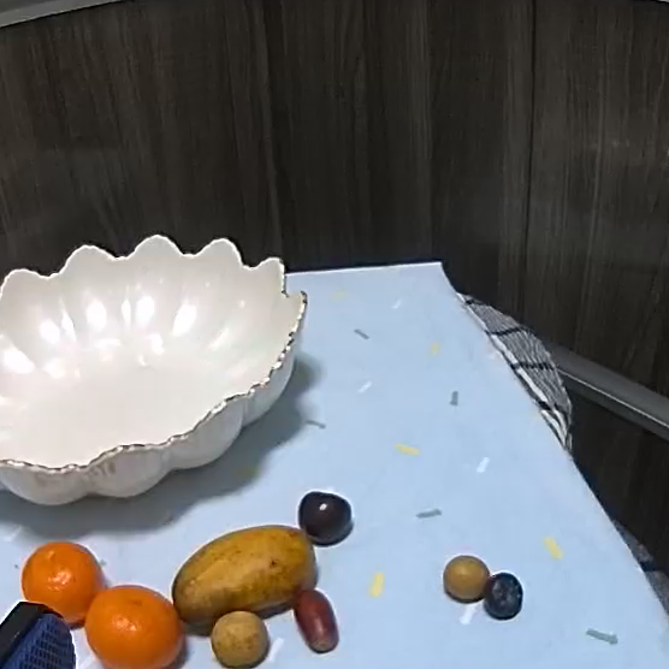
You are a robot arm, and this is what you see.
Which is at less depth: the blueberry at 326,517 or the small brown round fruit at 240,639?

small brown round fruit

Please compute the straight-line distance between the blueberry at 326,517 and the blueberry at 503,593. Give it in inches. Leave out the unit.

4.1

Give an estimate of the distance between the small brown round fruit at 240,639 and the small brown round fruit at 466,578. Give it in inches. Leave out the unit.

4.4

